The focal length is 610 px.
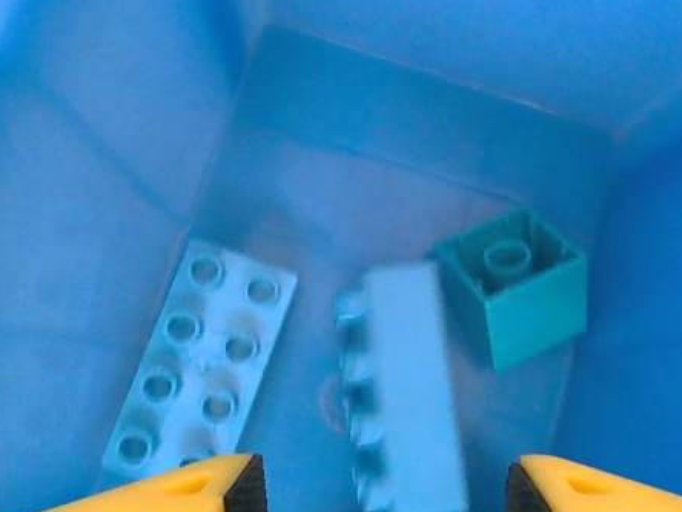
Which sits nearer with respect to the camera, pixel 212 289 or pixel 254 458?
pixel 254 458

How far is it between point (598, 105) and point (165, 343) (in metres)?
0.15

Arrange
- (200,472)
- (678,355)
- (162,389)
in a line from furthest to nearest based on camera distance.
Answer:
(162,389) → (678,355) → (200,472)

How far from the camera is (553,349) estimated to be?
184mm

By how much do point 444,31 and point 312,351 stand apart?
0.334 feet

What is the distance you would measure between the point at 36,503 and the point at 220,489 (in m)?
0.08

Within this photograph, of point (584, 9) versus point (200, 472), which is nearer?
point (200, 472)

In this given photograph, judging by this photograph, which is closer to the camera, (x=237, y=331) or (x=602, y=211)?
(x=237, y=331)

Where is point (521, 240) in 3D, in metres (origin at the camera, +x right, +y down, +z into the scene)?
(0.054, -0.005, 0.178)

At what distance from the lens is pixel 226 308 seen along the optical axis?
168 mm

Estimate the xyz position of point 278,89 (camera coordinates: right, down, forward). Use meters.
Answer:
(-0.019, -0.052, 0.192)

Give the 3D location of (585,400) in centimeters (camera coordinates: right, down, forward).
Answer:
(7.2, 4.3, 17.3)

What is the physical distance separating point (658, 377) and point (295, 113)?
0.421ft

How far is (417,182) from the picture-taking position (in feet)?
0.62

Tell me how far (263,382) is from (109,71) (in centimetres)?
9.8

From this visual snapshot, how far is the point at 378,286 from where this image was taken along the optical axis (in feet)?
0.52

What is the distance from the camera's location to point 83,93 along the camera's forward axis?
0.353 feet

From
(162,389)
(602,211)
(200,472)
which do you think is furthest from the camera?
(602,211)

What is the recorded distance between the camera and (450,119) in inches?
7.60

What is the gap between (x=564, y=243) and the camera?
16.8cm

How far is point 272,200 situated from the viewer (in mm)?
187

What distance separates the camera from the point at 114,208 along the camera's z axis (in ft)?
0.43

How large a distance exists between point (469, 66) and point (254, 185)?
0.08 m
